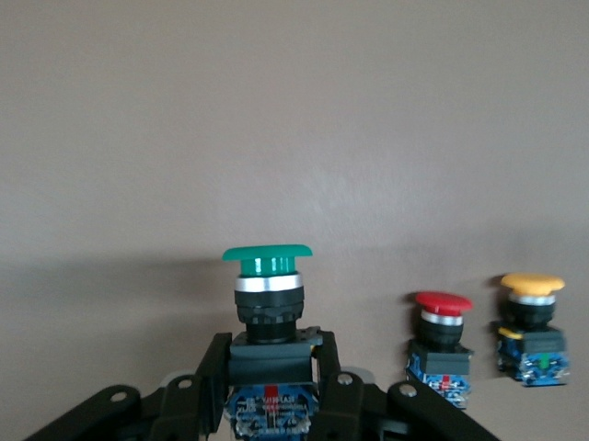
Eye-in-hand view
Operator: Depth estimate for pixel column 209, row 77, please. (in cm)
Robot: It's roughly 26.1cm from the lens.
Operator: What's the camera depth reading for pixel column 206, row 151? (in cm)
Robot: 25.9cm from the camera.
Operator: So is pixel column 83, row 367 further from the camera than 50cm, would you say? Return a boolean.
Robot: false
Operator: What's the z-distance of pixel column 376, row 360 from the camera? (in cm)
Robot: 26.7cm or so.
